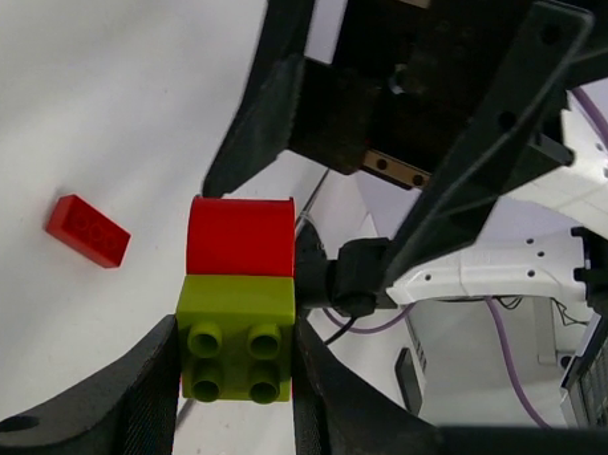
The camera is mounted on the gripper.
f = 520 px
### Comparing closeness to the camera, which of these claims is accurate: the lime green brick near (234, 319) is nearer or the red lego near (77, 223) is nearer?
the lime green brick is nearer

### For someone facing the camera, would it be right to tell them the red lego near (77, 223) is on their right compared to the lime green brick near (234, 319)?
yes

### In top-left-origin pixel coordinates, is the y of the lime green brick near (234, 319) minus the y of the red lego near (77, 223) positive or negative?
positive

### Using column numbers that increase to the right, is the column of the red lego near (77, 223) the bigger number compared with the lime green brick near (234, 319)?
no

### To bring the camera into contact with one of the red lego near (77, 223) or the lime green brick near (234, 319), which needs less travel?
the lime green brick

